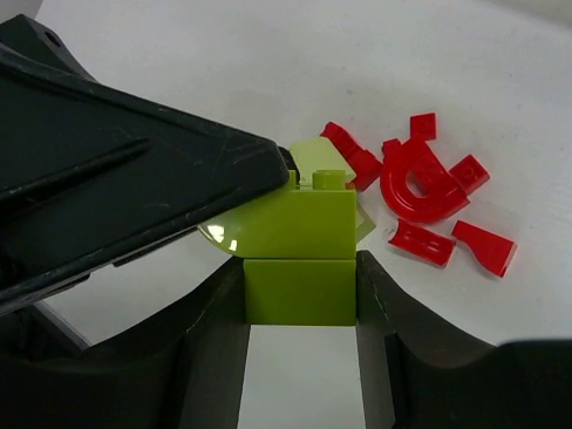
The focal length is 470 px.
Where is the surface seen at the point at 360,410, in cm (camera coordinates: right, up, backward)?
(4.4, -11.5, -27.1)

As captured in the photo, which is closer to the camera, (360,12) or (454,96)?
(454,96)

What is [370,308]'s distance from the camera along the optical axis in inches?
3.74

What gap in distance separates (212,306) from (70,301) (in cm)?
38.1

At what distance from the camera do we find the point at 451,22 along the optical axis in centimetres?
28.7

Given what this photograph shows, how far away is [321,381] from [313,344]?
2.3 centimetres

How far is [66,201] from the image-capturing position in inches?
4.76

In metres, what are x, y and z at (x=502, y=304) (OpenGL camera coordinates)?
(0.116, -0.048, -0.241)

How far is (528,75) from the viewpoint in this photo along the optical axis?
0.838 feet

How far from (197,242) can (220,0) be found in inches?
8.47

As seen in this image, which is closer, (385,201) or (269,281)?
(269,281)

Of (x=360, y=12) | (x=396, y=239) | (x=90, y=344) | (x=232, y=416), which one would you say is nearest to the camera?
(x=232, y=416)

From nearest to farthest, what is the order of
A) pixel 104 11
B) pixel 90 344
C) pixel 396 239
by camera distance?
1. pixel 396 239
2. pixel 90 344
3. pixel 104 11

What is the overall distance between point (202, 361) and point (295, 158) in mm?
183

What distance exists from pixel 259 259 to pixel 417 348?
6.9cm

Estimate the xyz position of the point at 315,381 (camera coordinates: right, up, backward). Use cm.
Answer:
(1.9, -10.4, -29.0)

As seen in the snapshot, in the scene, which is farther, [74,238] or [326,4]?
[326,4]

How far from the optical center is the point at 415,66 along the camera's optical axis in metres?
0.295

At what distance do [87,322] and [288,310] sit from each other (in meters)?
0.335

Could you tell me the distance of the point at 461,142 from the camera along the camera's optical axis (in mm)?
269

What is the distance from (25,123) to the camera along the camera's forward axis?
0.120m

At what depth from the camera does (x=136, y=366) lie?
0.212 feet

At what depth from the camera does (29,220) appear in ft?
0.399
